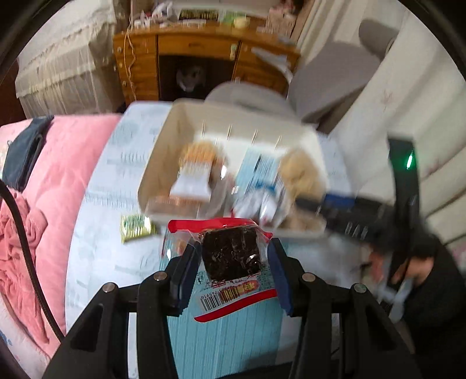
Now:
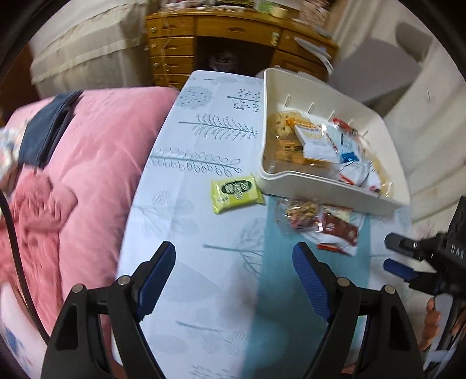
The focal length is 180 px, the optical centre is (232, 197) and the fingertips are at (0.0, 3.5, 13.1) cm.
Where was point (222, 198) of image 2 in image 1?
[124, 231]
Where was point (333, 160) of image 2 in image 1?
[201, 198]
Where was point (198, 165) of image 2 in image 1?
[115, 202]
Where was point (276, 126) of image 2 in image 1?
[180, 161]
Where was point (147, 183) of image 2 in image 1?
[82, 217]
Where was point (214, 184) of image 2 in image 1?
[122, 219]
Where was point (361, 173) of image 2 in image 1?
[250, 204]
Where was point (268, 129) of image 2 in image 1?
[173, 164]
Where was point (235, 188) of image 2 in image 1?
[134, 223]
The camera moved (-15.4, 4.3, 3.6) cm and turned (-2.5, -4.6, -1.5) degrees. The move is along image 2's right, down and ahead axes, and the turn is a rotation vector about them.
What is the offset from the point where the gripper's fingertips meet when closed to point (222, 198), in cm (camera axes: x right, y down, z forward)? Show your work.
Same point in image 1: (124, 231)
Lens distortion: too large to triangulate
Estimated depth ≈ 25.3 cm
Right of the camera = (x - centre x) * depth / focal length = (222 - 232) * 25.3 / 180 = -1.4 cm
Down from the camera = (y - centre y) * depth / focal length = (198 - 197) * 25.3 / 180 = 0.1 cm
Offset = (right, down, depth) - fingertips = (-1.4, 0.1, 25.3) - (0.0, 3.5, 13.1) = (-1.4, -3.4, 12.2) cm
Between the fingers? no
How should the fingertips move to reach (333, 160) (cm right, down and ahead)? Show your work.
Same point in image 1: (201, 198)
Lens distortion: too large to triangulate
Estimated depth ≈ 21.0 cm
Right of the camera ≈ 13.6 cm
Down from the camera ≈ -5.0 cm
Offset = (right, down, depth) - fingertips = (13.6, -5.0, 21.0) - (0.0, 3.5, 13.1) = (13.6, -8.5, 7.9) cm
Between the fingers? no
